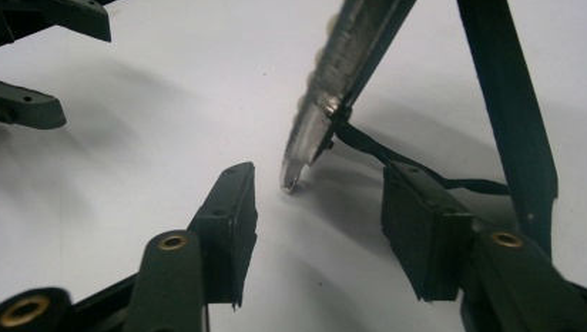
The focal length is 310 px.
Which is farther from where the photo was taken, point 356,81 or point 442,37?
point 442,37

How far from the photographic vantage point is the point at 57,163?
0.672 ft

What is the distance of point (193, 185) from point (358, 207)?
0.308ft

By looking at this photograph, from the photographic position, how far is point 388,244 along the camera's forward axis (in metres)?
0.143

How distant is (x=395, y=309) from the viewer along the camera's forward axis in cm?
12.5

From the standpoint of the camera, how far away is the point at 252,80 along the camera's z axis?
0.797 feet

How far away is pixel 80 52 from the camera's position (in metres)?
0.310

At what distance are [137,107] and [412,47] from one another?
22.1 centimetres

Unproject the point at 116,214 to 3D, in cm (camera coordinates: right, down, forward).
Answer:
(-9.9, 2.7, 17.2)

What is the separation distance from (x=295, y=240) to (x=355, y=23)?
9.9 cm

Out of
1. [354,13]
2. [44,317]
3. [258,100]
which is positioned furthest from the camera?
[258,100]

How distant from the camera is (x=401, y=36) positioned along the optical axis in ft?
0.852

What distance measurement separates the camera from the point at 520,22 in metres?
0.256

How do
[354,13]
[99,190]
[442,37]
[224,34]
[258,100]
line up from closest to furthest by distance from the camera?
[354,13] < [99,190] < [258,100] < [442,37] < [224,34]

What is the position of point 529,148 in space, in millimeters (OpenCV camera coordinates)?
(76, -6, 99)

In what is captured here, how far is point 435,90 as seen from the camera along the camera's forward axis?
0.693 ft

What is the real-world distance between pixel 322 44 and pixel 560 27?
18.8 centimetres

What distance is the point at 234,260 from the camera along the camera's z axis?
71 mm

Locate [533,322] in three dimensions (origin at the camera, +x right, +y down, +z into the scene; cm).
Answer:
(3.7, 2.4, 4.7)

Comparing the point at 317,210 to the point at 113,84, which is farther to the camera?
the point at 113,84

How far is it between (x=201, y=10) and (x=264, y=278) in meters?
0.317

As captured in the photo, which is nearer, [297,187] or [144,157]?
[297,187]

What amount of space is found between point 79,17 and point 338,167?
0.618 feet
